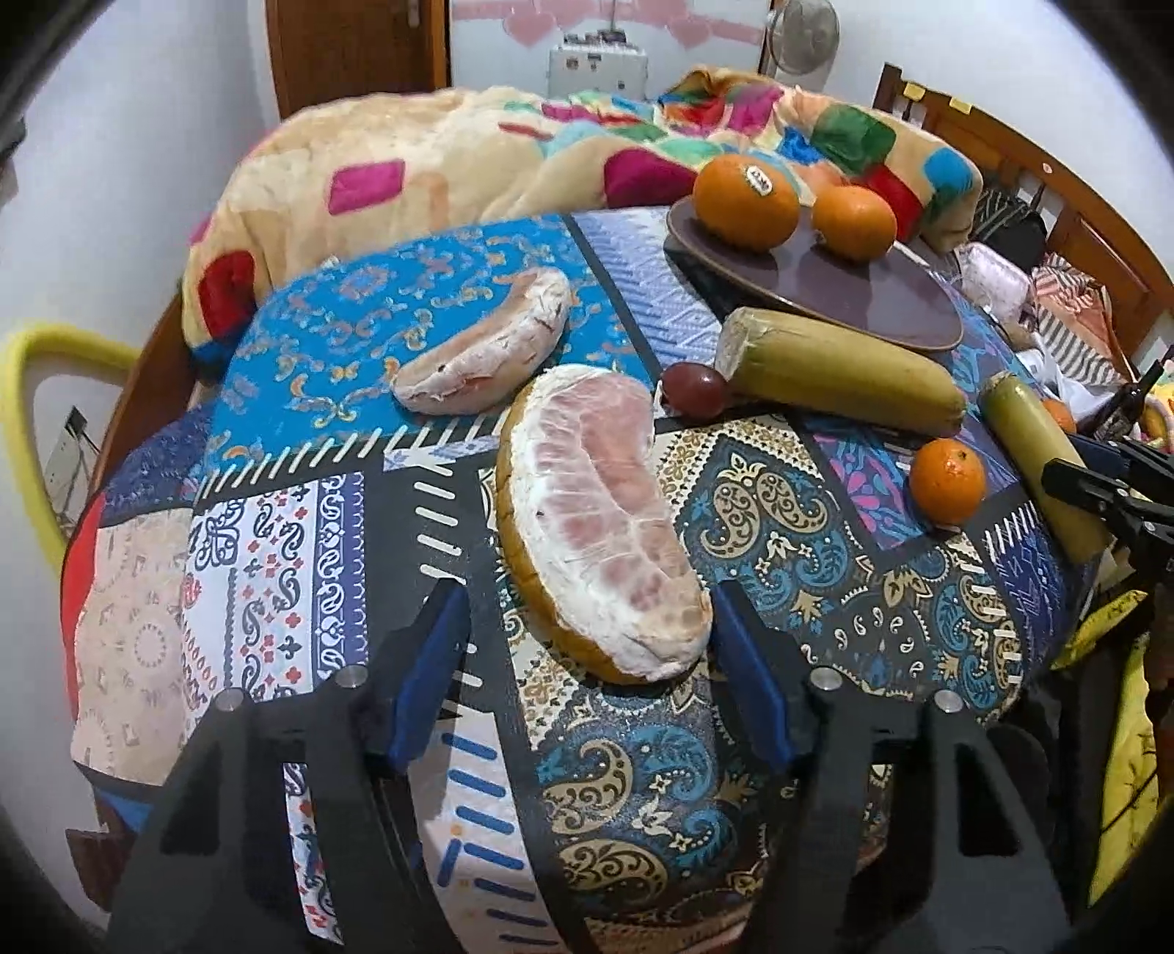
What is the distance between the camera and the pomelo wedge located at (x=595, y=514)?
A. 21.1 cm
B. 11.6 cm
B
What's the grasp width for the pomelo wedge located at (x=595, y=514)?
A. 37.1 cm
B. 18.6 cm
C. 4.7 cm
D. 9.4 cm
C
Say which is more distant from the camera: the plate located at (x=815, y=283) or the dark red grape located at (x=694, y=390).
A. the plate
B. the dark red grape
A
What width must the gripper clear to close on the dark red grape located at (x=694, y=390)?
2.5 cm
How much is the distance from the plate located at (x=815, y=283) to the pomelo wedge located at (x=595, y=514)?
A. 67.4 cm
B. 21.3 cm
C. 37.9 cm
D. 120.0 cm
B
